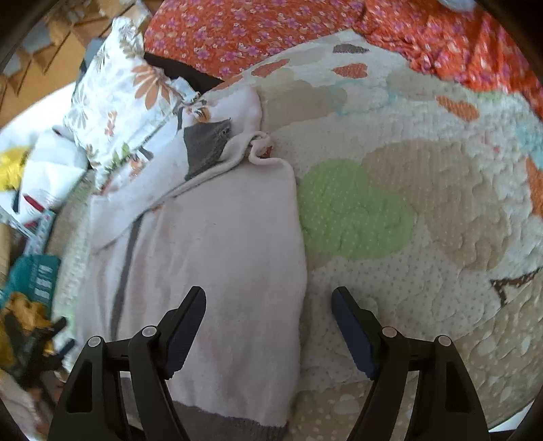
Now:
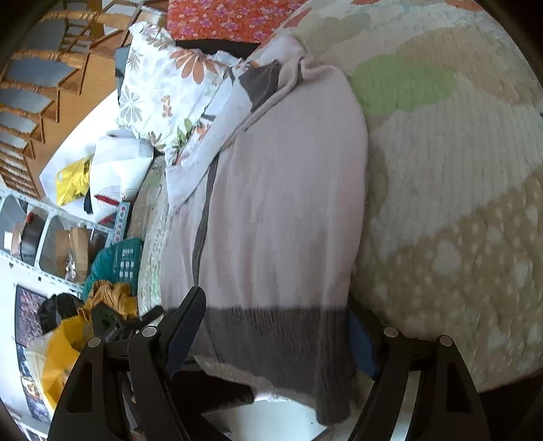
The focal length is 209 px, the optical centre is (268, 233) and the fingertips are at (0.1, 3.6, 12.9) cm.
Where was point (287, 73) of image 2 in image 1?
[233, 148]
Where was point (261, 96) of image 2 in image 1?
[199, 164]
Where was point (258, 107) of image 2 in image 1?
[193, 176]
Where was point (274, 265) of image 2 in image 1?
[191, 371]
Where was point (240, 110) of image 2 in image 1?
[176, 169]
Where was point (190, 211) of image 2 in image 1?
[109, 263]
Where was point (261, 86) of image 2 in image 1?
[203, 151]
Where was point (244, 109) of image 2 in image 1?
[180, 169]
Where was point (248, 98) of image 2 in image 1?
[187, 159]
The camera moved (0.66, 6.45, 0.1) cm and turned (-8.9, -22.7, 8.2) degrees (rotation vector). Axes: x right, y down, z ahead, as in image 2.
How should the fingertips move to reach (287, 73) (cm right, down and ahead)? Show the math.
Match in image 1: (233, 148)
Lens distortion: too large to triangulate
Estimated depth ≈ 18.9 cm
Right of the camera ≈ 2.2 cm
Down from the camera ≈ -18.4 cm
Offset = (right, down, depth) − fingertips = (2.2, -18.4, 18.9) − (0.1, 3.6, 12.9) = (2.1, -22.0, 6.0) cm
Is that point where the fingertips would close? no
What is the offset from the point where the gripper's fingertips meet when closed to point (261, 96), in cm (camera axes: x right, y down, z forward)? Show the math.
Match in image 1: (199, 164)
Lens distortion: too large to triangulate
Estimated depth ≈ 22.6 cm
Right of the camera ≈ -0.9 cm
Down from the camera ≈ -17.5 cm
Offset = (right, down, depth) − fingertips = (-0.9, -17.5, 22.6) − (0.1, 3.6, 12.9) = (-1.0, -21.1, 9.7) cm
Is that point where the fingertips would close? no
